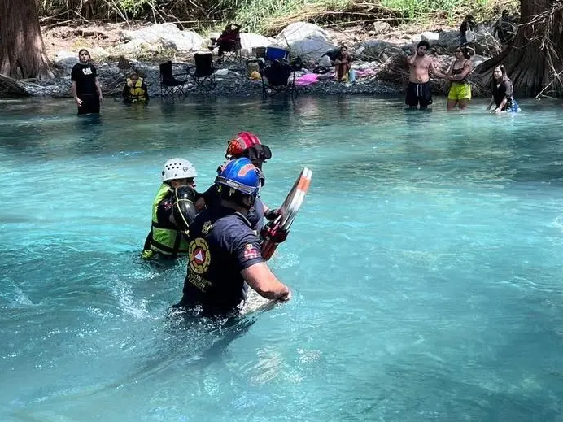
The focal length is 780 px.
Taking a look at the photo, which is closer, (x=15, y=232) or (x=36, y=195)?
(x=15, y=232)

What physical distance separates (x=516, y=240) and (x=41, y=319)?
4.16 meters

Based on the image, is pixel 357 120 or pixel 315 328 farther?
pixel 357 120

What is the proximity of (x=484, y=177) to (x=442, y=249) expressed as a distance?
316cm

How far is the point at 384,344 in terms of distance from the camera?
488 cm

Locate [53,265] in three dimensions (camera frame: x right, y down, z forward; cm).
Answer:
(-193, 46, 655)

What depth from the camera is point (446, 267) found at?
20.6ft

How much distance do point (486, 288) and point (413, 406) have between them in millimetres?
1997

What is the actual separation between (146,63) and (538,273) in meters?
20.7

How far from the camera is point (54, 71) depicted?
2403 centimetres

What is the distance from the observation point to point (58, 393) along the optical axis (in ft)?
14.1

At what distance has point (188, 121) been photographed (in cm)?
1610

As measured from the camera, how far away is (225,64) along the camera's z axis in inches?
942

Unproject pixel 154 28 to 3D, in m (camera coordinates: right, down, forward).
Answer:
(-4.67, -6.71, 28.36)

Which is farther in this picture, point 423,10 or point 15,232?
point 423,10

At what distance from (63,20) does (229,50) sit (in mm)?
10575

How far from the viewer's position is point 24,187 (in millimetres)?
9754

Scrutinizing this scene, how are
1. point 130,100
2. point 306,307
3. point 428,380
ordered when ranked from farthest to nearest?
point 130,100
point 306,307
point 428,380

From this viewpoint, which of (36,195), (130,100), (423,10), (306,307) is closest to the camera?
(306,307)

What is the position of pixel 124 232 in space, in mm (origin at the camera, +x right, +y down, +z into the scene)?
(-1539, 208, 7601)

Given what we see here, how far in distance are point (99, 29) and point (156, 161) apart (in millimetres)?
20758

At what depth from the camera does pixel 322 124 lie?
49.7 feet

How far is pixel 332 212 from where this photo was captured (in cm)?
815
